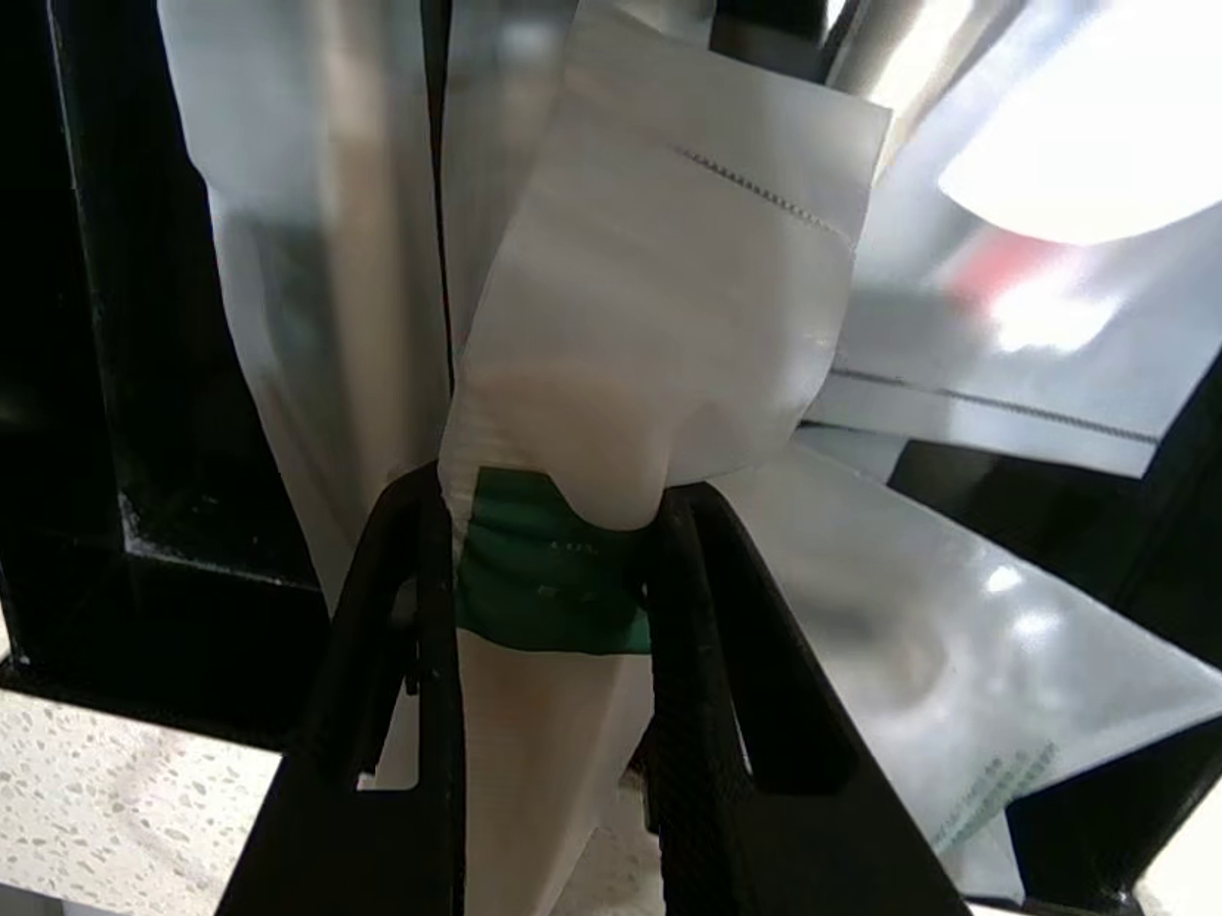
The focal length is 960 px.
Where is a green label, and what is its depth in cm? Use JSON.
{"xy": [545, 600], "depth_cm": 13.2}
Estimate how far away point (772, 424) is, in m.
0.129
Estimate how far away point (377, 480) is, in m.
0.175
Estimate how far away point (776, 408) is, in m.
0.128
